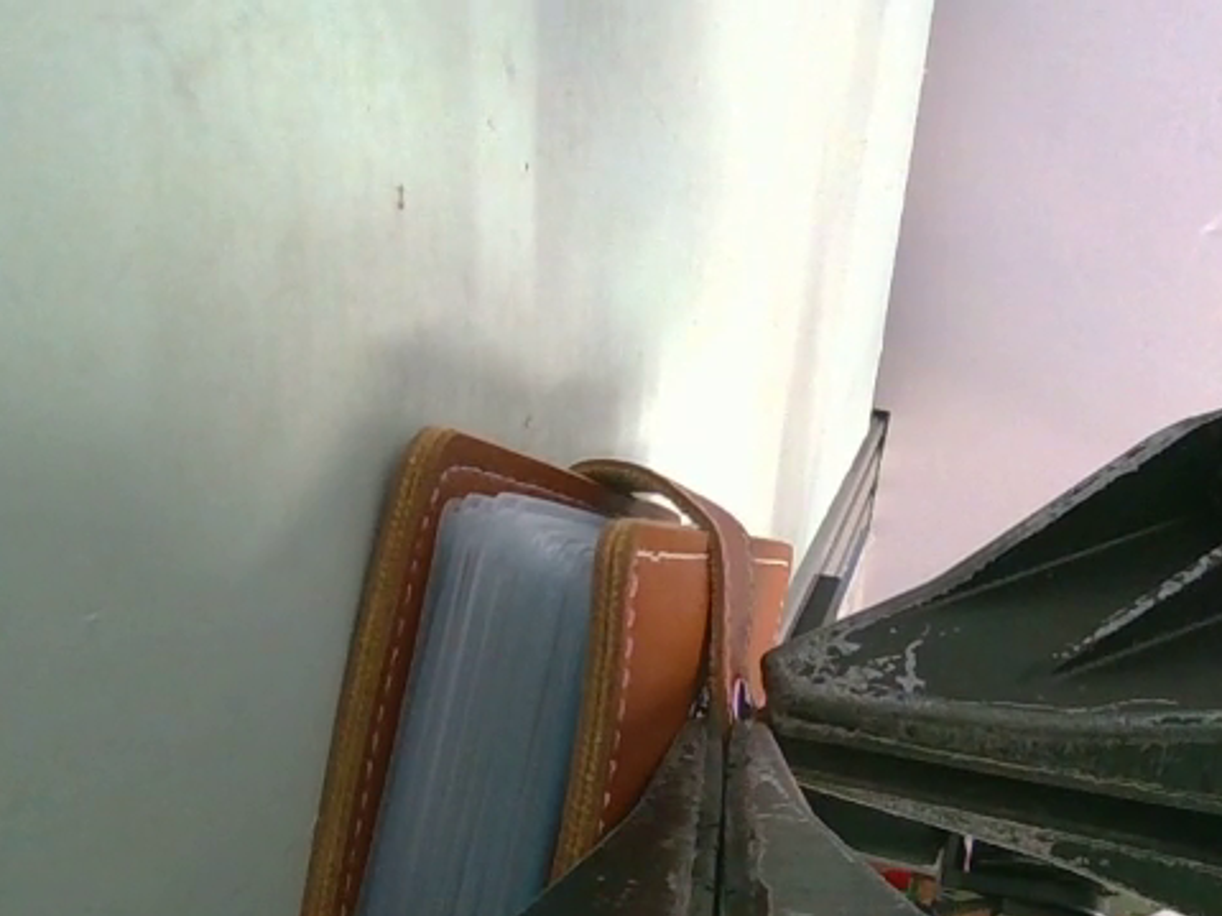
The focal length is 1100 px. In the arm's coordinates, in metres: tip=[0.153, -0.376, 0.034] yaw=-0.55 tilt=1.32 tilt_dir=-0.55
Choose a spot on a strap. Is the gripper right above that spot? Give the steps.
Strap: at (730, 690)
Spot straight below the gripper: (721, 747)
Offset right in the image ≈ 0.002 m
Offset up in the image ≈ 0.010 m
Image right, in the arm's axes = (cos(yaw), sin(yaw)) = (cos(-0.55), sin(-0.55)) = (0.853, -0.523)
Image up, in the arm's axes = (-sin(yaw), cos(yaw)) = (0.523, 0.853)
Move = offset right × image right + offset up × image up = 0.002 × (0.853, -0.523) + 0.010 × (0.523, 0.853) = (0.007, 0.007) m
Goal = tip + move = (0.153, -0.376) + (0.007, 0.007) = (0.160, -0.369) m
Distance to move = √(0.007² + 0.007²) = 0.010 m
Lined up (within 0.02 m)? 0.010 < 0.02, so yes
